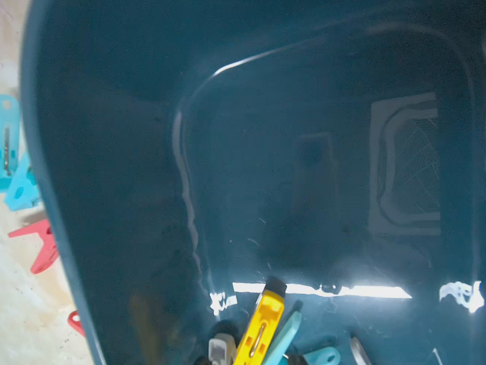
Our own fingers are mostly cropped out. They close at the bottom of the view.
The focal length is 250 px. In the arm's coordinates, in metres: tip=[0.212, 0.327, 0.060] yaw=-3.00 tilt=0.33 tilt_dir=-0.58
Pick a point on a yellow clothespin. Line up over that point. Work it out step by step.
Yellow clothespin: pixel (255, 348)
Going straight down, the gripper lands at: (272, 300)
Gap right in the picture ≈ -0.007 m
Gap up in the picture ≈ -0.024 m
Picture right, in the arm's axes = (cos(yaw), sin(yaw)) = (cos(-3.00), sin(-3.00)) = (-0.990, -0.141)
Picture up, in the arm's axes = (-sin(yaw), cos(yaw)) = (0.141, -0.990)
Move = gap right * picture right + gap up * picture up = -0.007 * (-0.990, -0.141) + (-0.024) * (0.141, -0.990) = (0.004, 0.025) m
Goal = tip + move = (0.212, 0.327) + (0.004, 0.025) = (0.216, 0.352) m
Distance to move = sqrt(0.004^2 + 0.025^2) = 0.025 m
Lined up already (within 0.02 m)? 0.025 >= 0.02, so no
